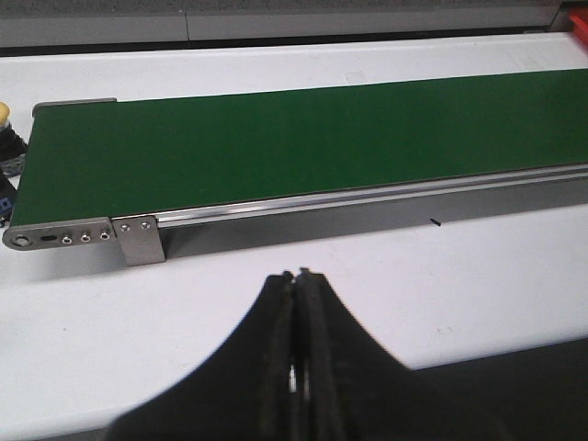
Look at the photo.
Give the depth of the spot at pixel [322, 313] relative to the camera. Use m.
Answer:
0.096m or so.
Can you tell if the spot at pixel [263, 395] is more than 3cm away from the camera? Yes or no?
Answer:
yes
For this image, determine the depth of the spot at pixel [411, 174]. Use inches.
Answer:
16.5in from the camera.
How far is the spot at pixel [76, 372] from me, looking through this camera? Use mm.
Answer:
Approximately 354mm.
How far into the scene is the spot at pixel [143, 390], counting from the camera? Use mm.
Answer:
About 349mm from the camera.
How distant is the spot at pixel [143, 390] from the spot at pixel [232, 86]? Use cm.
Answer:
~39.0cm
